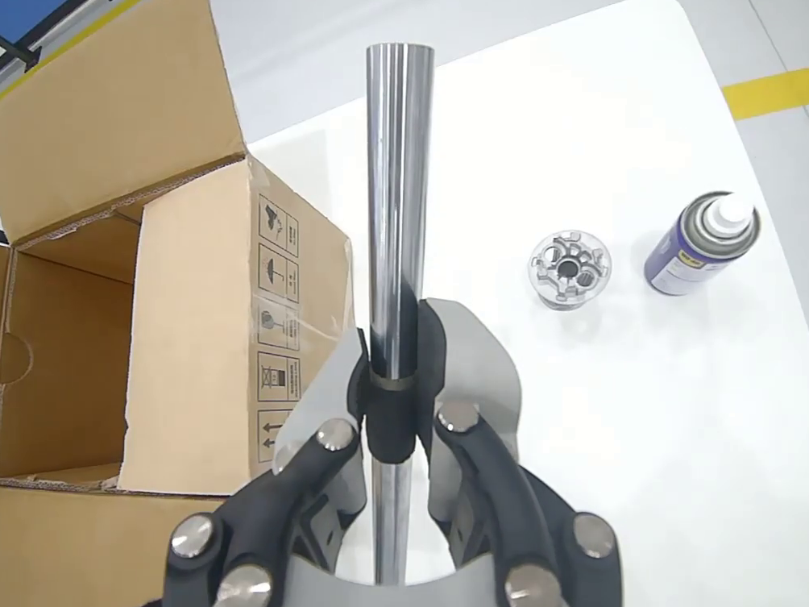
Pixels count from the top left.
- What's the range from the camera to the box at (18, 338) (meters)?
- 0.352 m
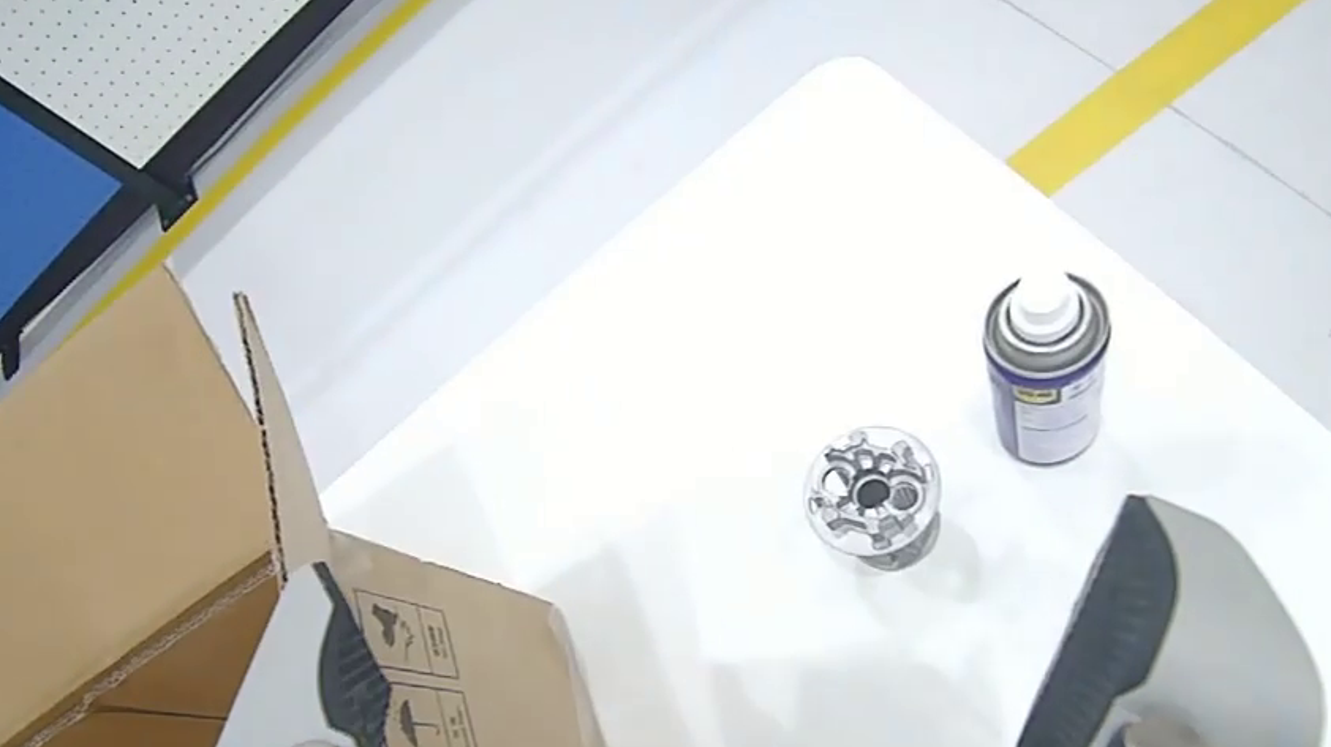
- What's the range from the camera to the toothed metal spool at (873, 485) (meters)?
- 0.328 m
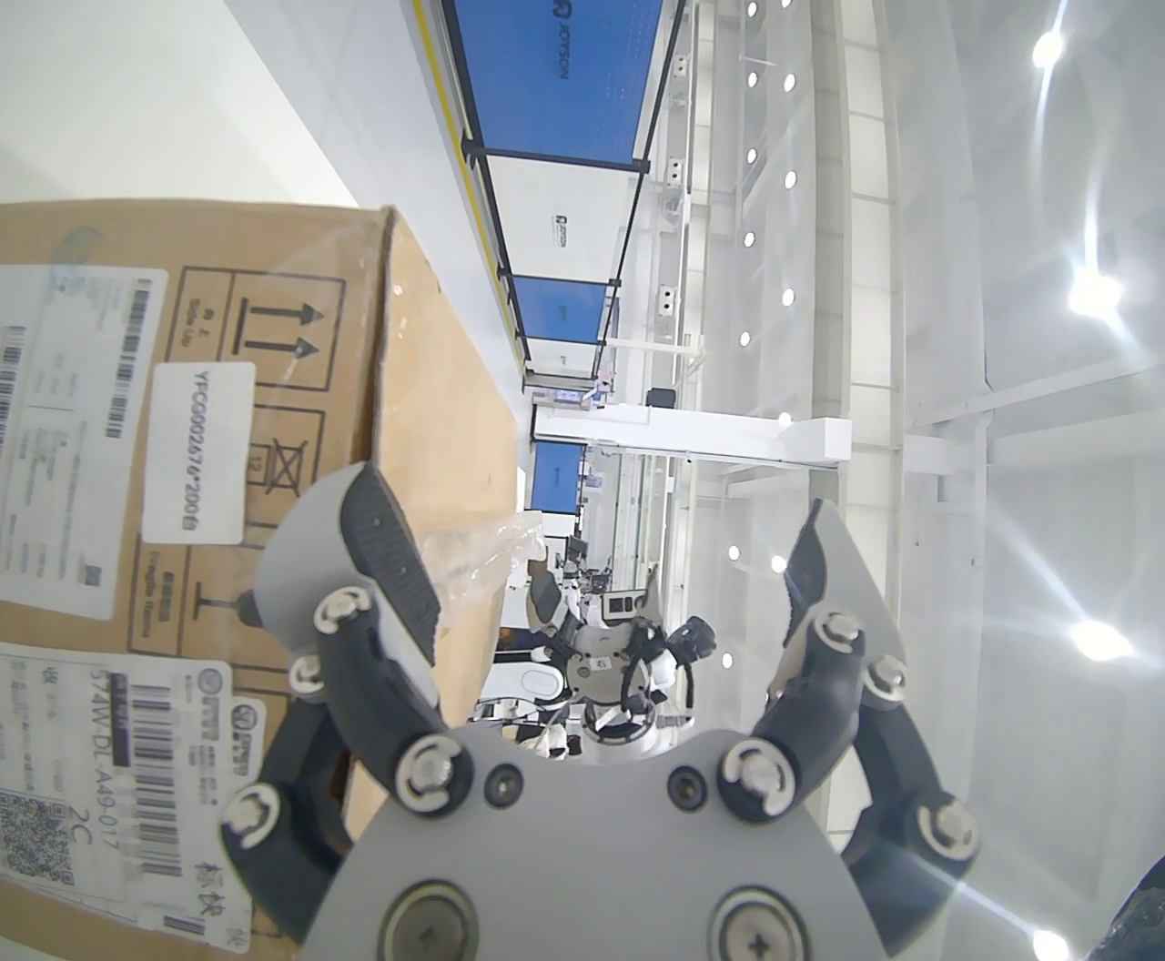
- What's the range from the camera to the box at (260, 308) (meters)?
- 0.117 m
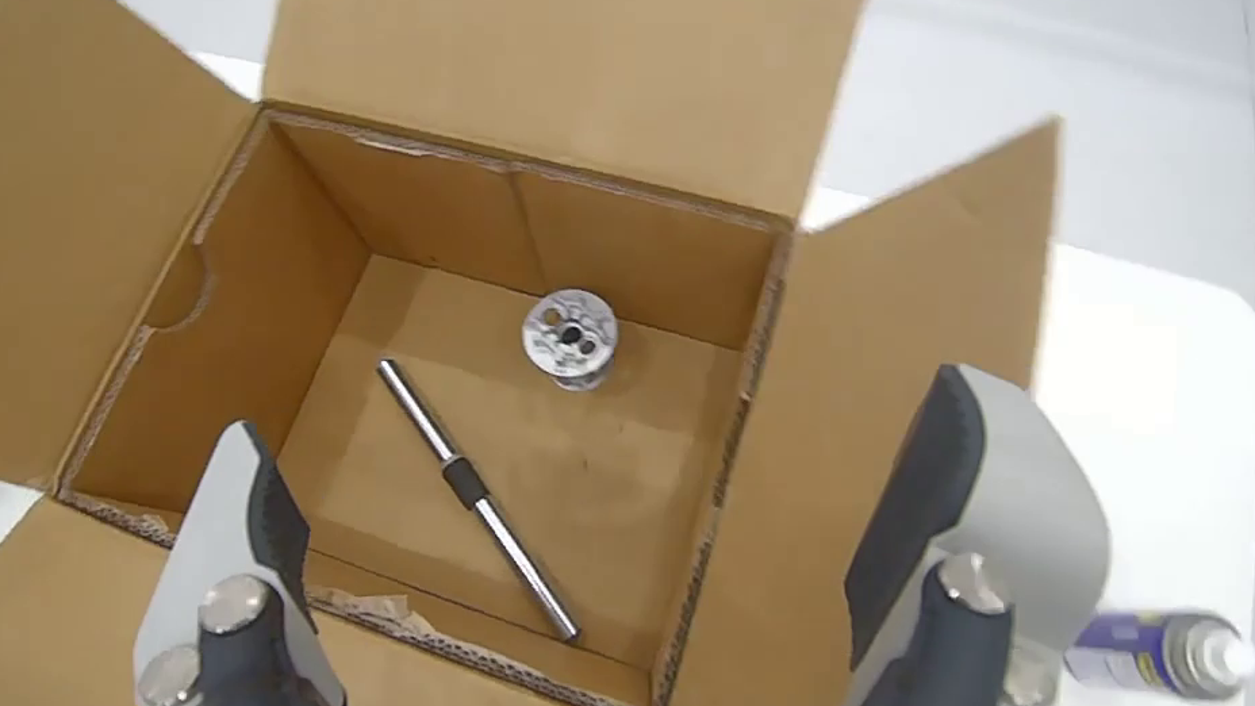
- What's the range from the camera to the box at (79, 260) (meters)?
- 0.301 m
